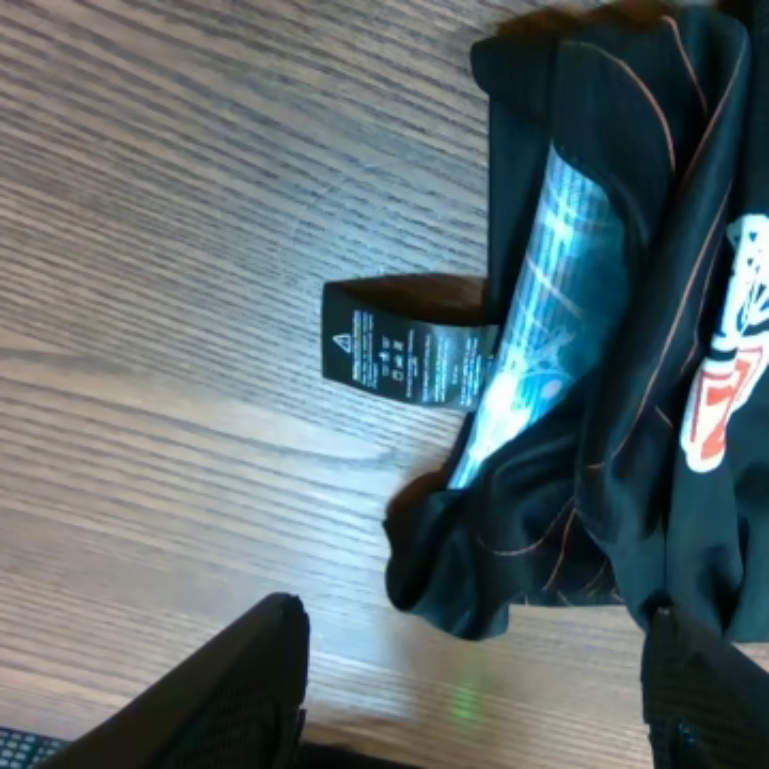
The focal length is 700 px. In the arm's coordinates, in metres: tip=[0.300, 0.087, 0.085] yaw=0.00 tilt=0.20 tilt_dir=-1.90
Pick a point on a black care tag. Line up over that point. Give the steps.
Black care tag: at (419, 362)
Where the gripper would land: (502, 306)
Offset right in the picture ≈ -0.021 m
Offset up in the picture ≈ -0.017 m
Picture right, in the arm's axes = (cos(yaw), sin(yaw)) = (cos(0.00), sin(0.00)) = (1.000, 0.000)
Picture up, in the arm's axes = (-sin(yaw), cos(yaw)) = (0.000, 1.000)
Move = offset right × picture right + offset up × picture up = -0.021 × (1.000, 0.000) + (-0.017) × (0.000, 1.000) = (-0.021, -0.017) m
New position = tip + move = (0.300, 0.087) + (-0.021, -0.017) = (0.279, 0.070) m
Length of the move = √((-0.021)² + (-0.017)²) = 0.027 m
Lined up before moving (within 0.02 m)? 0.027 ≥ 0.02, so no
